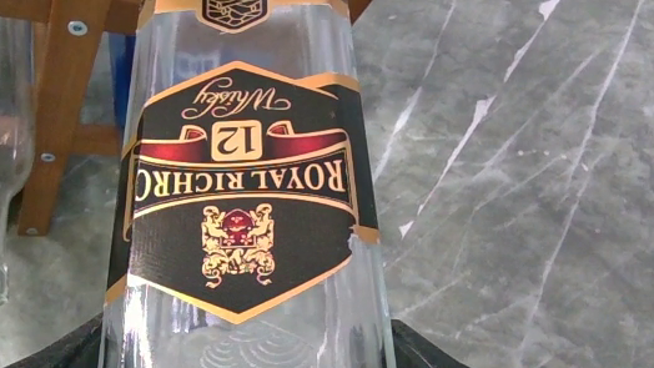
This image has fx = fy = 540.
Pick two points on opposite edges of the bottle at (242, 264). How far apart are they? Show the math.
Actual size ≈ 6.2 cm
Edges: (110, 264), (381, 264)
Size in pixels = 381 - 110 = 271 px
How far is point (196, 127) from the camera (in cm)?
13.3
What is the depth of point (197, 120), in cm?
13.4
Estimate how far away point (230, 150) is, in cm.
13.0
